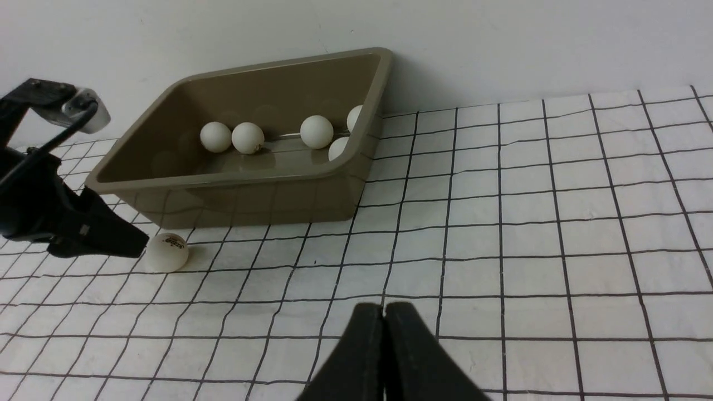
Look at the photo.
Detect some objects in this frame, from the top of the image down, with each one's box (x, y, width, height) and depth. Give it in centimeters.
- brown box: [86, 48, 307, 180]; 61.1 cm
- white ball: [300, 115, 34, 34]; 59.5 cm
- white ball: [200, 121, 31, 32]; 65.2 cm
- white ball: [232, 122, 33, 32]; 63.4 cm
- white ball: [328, 137, 21, 24]; 55.2 cm

